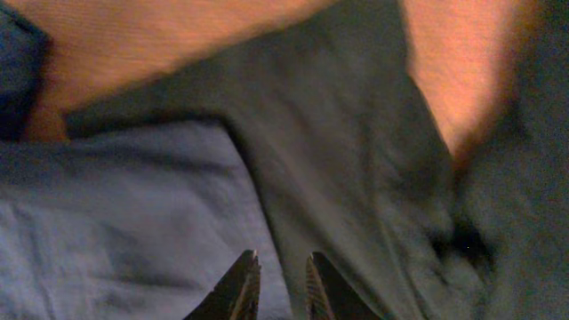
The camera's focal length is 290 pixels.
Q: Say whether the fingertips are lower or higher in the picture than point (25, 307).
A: Higher
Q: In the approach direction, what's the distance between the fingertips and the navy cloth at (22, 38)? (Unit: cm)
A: 21.5 cm
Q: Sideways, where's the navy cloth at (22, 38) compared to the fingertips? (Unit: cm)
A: Left 24.3 cm
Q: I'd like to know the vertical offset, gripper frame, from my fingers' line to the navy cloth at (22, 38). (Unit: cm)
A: Up 6.3 cm
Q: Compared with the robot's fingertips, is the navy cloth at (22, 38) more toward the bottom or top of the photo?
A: Top
